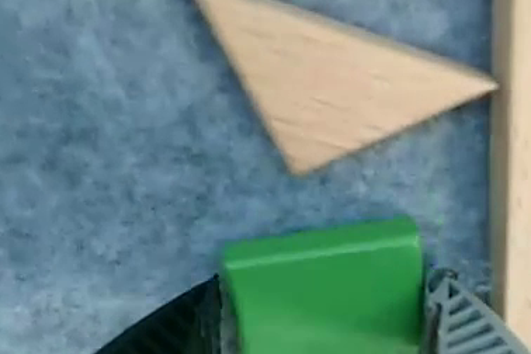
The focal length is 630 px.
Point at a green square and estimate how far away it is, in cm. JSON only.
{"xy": [325, 308], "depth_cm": 11.6}
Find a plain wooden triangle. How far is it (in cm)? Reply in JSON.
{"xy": [328, 92], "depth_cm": 9.5}
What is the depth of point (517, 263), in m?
0.111
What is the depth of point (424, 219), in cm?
11.8
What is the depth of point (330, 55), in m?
0.092
